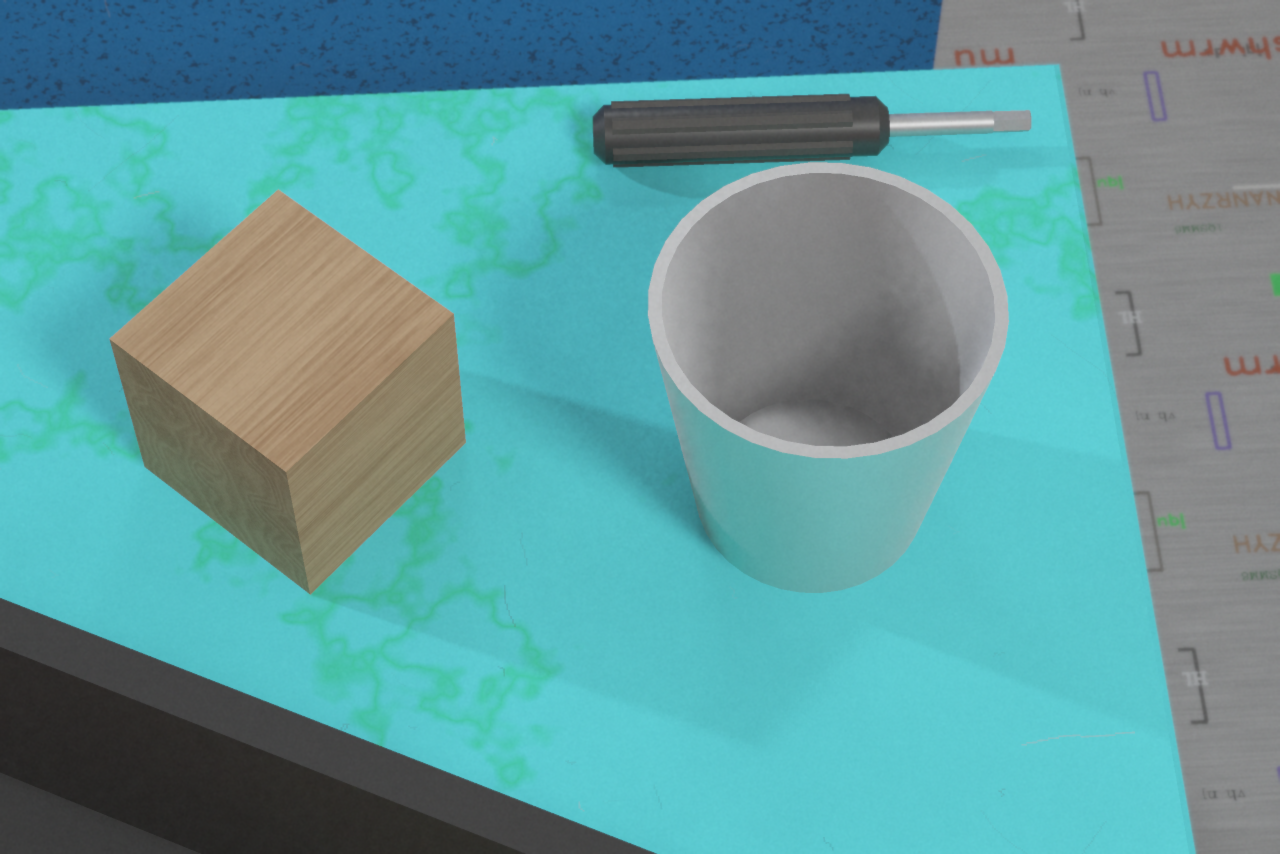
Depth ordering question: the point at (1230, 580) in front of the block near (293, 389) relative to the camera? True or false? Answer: False.
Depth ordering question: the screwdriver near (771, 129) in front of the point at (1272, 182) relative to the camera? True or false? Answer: True.
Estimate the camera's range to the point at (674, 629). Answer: Roughly 26.9 inches.
